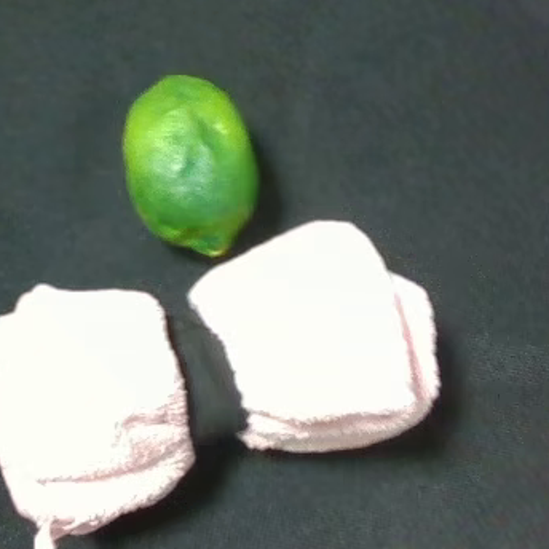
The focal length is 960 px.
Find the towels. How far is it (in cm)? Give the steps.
Location: (312, 335)
Edge pixels: (233, 375), (429, 300)
Apparent span = √((429 - 233)² + (375 - 300)²) = 210 px
Actual span ≈ 8.9 cm
Distance = focal length × actual span / apparent span = 960 × 8.9 / 210 = 40.7 cm
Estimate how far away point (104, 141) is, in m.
0.494
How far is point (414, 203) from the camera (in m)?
0.481
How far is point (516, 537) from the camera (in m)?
0.422
